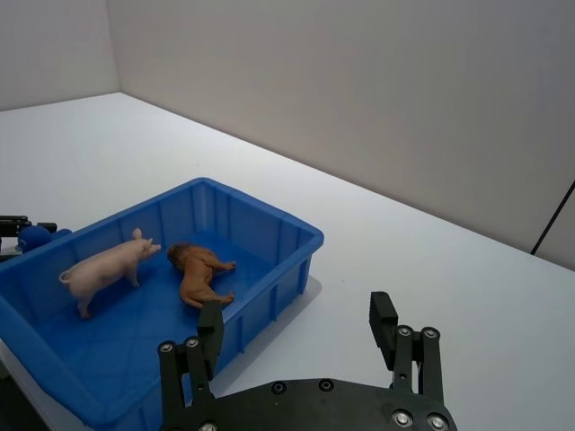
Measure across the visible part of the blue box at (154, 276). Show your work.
True size ≈ 25.2 cm
Endpoints: (38, 383), (245, 194)
Size in pixels = sqrt((245 - 38)^2 + (383 - 194)^2) = 280 px
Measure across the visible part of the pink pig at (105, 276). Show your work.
True size ≈ 9.0 cm
Endpoints: (74, 296), (155, 244)
Size in pixels = sqrt((155 - 74)^2 + (296 - 244)^2) = 96 px
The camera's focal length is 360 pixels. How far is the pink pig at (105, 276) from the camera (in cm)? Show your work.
Depth = focal length * true size / size in pixels = 360 * 9.0 / 96 = 33.8 cm
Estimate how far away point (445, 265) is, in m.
0.44
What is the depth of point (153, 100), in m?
0.87
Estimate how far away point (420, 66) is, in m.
0.47
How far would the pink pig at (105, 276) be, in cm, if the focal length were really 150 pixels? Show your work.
Depth = focal length * true size / size in pixels = 150 * 9.0 / 96 = 14.1 cm
